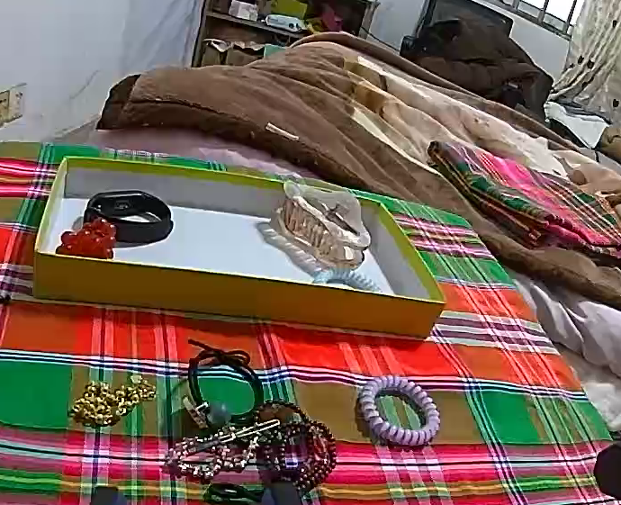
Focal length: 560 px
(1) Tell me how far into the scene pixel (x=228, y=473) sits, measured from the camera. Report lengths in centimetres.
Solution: 24.8 cm
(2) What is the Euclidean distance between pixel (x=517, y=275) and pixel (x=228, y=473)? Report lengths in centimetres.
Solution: 54.7 cm
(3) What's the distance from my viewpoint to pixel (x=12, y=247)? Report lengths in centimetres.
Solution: 34.1 cm
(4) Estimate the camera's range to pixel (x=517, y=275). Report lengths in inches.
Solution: 27.2 in
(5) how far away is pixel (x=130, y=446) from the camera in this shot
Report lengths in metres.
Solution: 0.241 m
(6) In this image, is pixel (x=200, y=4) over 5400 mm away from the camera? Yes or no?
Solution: No
